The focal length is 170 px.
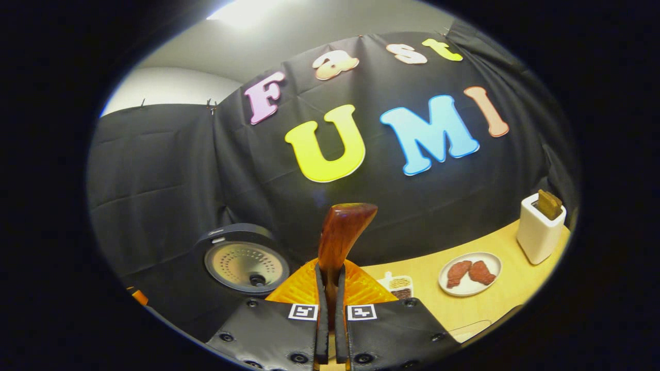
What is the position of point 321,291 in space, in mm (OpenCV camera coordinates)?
(-6, 71, 83)

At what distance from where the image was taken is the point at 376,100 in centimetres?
60.8

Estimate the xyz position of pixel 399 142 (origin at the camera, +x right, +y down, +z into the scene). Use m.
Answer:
(0.271, -0.206, 0.599)

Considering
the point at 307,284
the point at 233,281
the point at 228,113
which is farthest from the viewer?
the point at 228,113

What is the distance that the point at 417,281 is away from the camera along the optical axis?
399 millimetres

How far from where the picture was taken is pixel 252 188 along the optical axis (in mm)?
908

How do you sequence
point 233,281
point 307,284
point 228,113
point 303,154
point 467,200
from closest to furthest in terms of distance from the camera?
point 307,284 → point 233,281 → point 467,200 → point 303,154 → point 228,113

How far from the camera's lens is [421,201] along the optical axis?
589 millimetres

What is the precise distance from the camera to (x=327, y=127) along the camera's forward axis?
2.298 feet

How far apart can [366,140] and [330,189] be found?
0.923ft

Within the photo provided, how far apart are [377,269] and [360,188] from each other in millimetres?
380

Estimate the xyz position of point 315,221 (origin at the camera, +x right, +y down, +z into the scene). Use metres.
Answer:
(-0.075, 0.175, 0.773)

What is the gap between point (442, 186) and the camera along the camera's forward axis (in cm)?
55.5

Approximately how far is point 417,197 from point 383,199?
0.454 ft

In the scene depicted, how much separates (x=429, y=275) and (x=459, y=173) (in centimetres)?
45.6

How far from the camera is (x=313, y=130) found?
71.5 cm

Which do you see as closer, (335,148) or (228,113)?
(335,148)

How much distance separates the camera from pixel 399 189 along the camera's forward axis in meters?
0.616

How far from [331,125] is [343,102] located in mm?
143

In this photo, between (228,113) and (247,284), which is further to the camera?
(228,113)

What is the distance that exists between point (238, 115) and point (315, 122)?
0.652 meters

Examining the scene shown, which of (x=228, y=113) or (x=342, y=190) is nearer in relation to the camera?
(x=342, y=190)

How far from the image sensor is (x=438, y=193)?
563mm
